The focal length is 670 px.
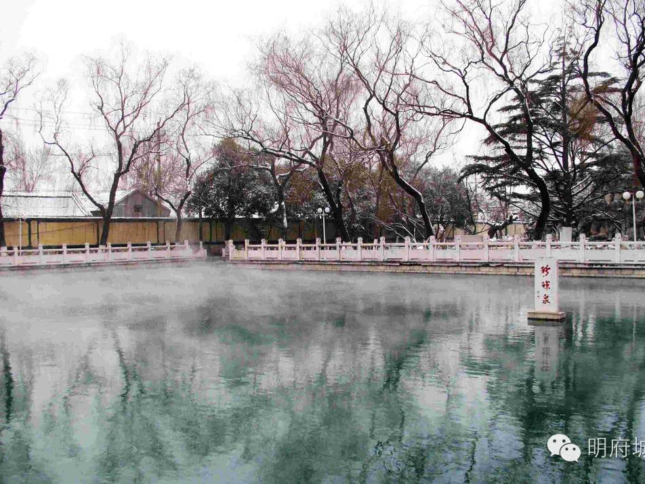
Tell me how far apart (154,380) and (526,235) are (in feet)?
127

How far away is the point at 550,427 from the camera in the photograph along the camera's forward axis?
613 centimetres

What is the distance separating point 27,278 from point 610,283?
22.0m

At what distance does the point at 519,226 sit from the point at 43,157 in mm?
43404

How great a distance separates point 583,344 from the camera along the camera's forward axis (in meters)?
10.3

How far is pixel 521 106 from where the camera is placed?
3159cm

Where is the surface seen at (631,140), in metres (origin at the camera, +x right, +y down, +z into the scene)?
(11.44, -3.76, 24.72)

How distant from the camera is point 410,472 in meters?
5.08

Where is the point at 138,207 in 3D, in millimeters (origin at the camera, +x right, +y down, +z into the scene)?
(-12133, -2303, 44300)

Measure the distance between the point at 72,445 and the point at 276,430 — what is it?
176 cm

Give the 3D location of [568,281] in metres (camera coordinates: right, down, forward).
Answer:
(8.07, 1.30, 21.88)

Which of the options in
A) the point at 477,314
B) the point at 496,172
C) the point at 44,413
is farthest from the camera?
the point at 496,172

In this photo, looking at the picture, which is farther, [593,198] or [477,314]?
[593,198]

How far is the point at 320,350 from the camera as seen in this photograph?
10.1 meters

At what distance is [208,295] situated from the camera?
61.8 ft

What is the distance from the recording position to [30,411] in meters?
6.89

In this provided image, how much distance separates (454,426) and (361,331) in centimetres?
581

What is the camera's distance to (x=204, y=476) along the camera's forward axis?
508 centimetres

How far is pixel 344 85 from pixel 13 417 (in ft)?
86.0

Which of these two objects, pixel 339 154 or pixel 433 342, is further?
pixel 339 154

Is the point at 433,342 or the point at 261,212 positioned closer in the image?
the point at 433,342

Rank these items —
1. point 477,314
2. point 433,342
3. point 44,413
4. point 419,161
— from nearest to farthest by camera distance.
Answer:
1. point 44,413
2. point 433,342
3. point 477,314
4. point 419,161

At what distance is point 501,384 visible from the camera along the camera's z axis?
7.73 m
